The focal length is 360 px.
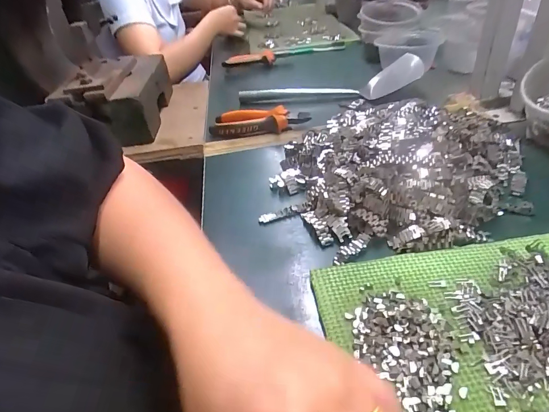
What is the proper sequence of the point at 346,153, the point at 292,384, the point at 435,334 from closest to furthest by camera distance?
the point at 292,384 < the point at 435,334 < the point at 346,153

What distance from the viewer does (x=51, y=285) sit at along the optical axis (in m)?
0.176

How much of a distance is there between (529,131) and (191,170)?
18.98 inches

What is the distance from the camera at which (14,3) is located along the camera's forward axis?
0.502m

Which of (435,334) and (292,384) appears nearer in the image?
(292,384)

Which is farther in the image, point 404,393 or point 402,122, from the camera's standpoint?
point 402,122

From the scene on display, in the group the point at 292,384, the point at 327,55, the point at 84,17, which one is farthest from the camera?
the point at 327,55

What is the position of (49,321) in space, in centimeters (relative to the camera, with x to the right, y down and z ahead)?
(-10.3, 5.3, 16.3)

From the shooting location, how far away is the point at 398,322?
251 mm

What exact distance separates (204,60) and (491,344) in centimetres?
122.0

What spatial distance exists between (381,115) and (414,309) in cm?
28.1

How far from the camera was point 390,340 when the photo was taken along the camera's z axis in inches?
9.75

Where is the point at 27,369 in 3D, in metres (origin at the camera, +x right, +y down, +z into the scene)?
(-0.100, 0.066, 0.145)

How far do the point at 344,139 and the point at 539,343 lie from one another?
274mm

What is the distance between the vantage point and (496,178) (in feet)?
1.270

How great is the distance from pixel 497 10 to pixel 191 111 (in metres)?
0.516

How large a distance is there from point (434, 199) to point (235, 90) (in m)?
0.694

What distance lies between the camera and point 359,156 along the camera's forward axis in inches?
15.55

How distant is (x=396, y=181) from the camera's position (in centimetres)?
36.2

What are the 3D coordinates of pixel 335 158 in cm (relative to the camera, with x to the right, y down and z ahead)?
(6.8, -5.4, 40.2)

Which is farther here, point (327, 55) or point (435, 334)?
point (327, 55)

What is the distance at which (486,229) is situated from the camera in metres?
0.336

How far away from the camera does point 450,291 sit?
0.913ft
